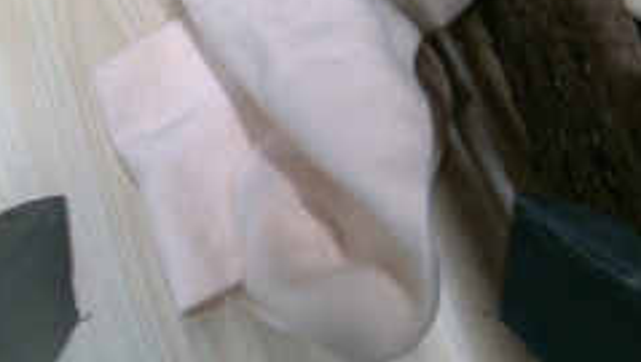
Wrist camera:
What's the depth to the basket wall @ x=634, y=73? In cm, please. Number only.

12

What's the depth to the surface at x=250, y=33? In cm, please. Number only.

15

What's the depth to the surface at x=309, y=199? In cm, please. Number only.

15

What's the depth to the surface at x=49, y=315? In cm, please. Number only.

9

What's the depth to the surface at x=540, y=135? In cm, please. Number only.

17

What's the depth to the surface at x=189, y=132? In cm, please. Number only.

18

